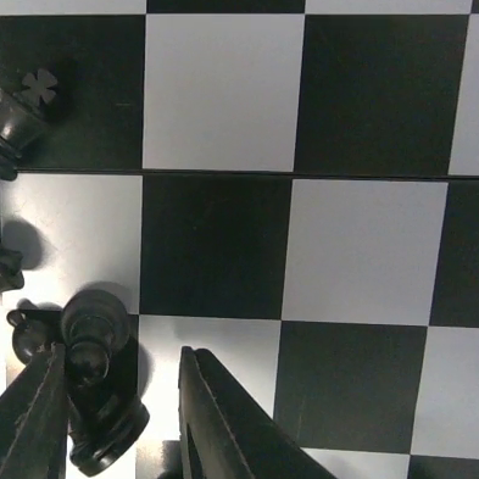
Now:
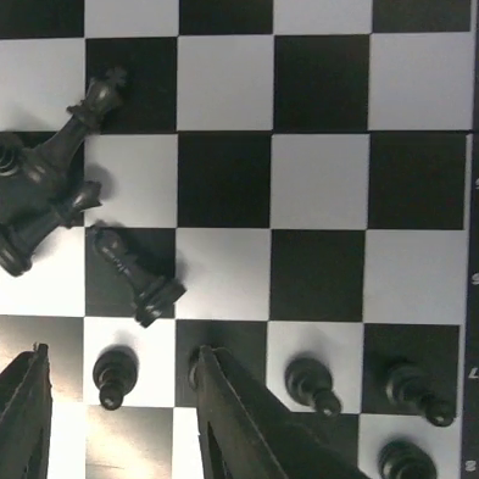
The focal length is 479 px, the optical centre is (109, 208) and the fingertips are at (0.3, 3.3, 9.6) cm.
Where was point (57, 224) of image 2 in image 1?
out of view
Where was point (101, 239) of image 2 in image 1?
[22, 336]
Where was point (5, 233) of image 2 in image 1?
out of view
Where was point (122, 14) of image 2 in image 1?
out of view
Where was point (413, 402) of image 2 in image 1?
out of view
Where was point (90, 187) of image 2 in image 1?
[1, 264]
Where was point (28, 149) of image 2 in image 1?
out of view
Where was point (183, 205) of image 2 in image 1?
[149, 282]
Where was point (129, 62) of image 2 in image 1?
[68, 57]
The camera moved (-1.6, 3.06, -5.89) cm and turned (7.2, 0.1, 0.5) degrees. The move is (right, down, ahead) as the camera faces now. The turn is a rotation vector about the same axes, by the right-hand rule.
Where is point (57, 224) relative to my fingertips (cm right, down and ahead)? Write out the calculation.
Same point in image 1: out of view, so can't triangulate
Depth by eye ≈ 15.6 cm
Right of the camera = (x - centre x) * depth / focal length = (57 - 109) * 15.6 / 479 = -1.7 cm
Down from the camera = (y - centre y) * depth / focal length = (224 - 208) * 15.6 / 479 = 0.5 cm
From the fingertips = (right, down, depth) - fingertips = (-1.7, 0.5, 15.6) - (0.3, 3.3, 9.6) = (-2.0, -2.8, 6.0) cm
Between the fingers? no
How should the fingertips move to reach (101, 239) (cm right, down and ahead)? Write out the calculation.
Same point in image 1: (22, 336)
Lens distortion: small
With the camera's turn undone = (22, 336) rotated by (-7.2, -0.1, -0.5) degrees = (19, 404)
Parallax in y = 404 - 239 = 165 px
Pixels from centre = 404 - 208 = 196 px
Depth = (focal length * move down - pixels from centre * move ahead) / parallax = (479 * 3.06 - 196 * (-5.89)) / 165 = (1465.74 - (-1154.44)) / 165 = 2620.18 / 165 = 15.9 cm
Right of the camera = (x - centre x) * depth / focal length = (101 - 109) * 15.9 / 479 = -0.3 cm
Down from the camera = (y - centre y) * depth / focal length = (239 - 208) * 15.9 / 479 = 1.0 cm
From the fingertips = (right, down, depth) - fingertips = (-0.3, 1.0, 15.9) - (0.3, 3.3, 9.6) = (-0.6, -2.3, 6.3) cm
Between the fingers? no
